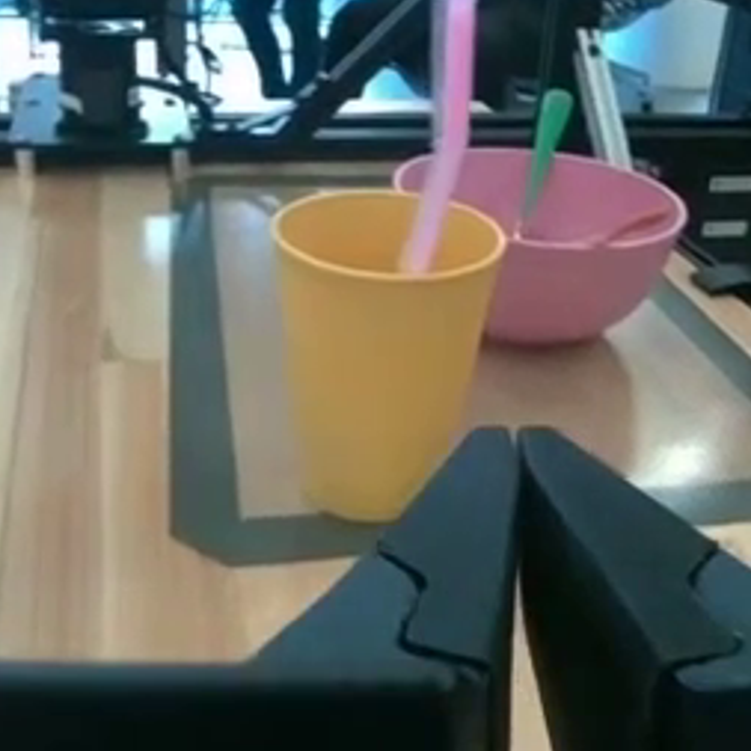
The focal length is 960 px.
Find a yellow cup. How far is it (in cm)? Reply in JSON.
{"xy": [381, 325], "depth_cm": 31.7}
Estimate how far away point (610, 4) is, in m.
0.76
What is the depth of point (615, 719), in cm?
6.9
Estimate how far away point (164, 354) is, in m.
0.47
